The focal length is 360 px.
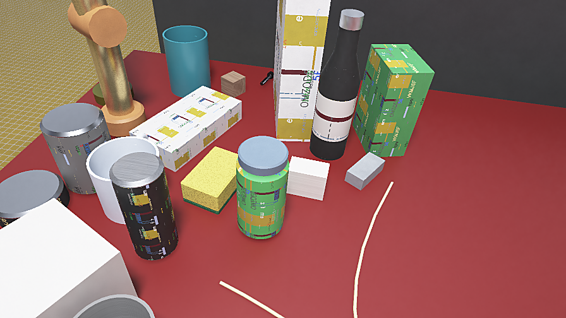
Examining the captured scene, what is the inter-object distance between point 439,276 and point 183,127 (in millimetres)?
424

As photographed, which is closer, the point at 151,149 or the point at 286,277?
the point at 286,277

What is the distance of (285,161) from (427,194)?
0.895 ft

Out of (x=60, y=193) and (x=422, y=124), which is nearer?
(x=60, y=193)

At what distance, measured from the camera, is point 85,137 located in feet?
1.49

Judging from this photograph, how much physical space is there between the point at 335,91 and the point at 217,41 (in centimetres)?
56.6

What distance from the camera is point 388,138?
592 millimetres

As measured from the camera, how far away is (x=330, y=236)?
1.598 feet

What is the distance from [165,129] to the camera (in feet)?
1.88

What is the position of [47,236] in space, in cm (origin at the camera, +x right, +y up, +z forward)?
(-22.5, -7.4, 34.6)

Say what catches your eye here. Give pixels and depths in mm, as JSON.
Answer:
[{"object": "cube", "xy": [233, 84], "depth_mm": 707}, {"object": "sponge", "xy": [211, 181], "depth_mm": 496}, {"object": "box", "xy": [390, 98], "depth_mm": 540}]

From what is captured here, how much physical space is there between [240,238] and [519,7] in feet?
2.64

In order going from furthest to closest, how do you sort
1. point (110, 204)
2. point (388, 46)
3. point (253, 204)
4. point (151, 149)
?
point (388, 46)
point (151, 149)
point (110, 204)
point (253, 204)

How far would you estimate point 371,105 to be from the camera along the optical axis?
592 mm

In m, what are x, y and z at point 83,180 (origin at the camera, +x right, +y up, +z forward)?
(-0.269, -0.029, 0.491)

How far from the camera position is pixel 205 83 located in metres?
0.72

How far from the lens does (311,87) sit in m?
0.56

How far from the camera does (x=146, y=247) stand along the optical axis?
420mm
